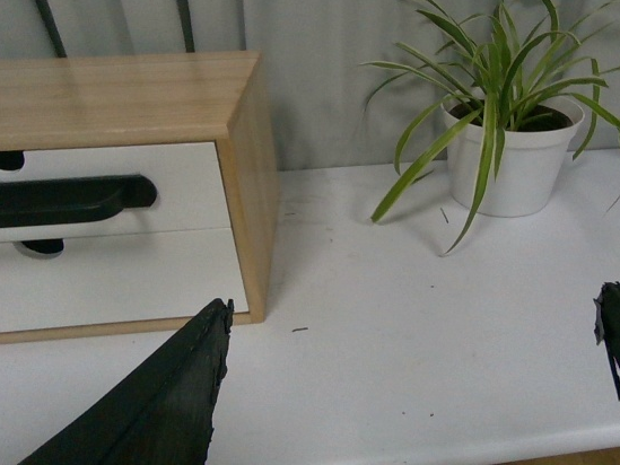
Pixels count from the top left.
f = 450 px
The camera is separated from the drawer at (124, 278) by 405 millimetres.
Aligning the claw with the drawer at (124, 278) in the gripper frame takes 219 millimetres left and 195 millimetres down.
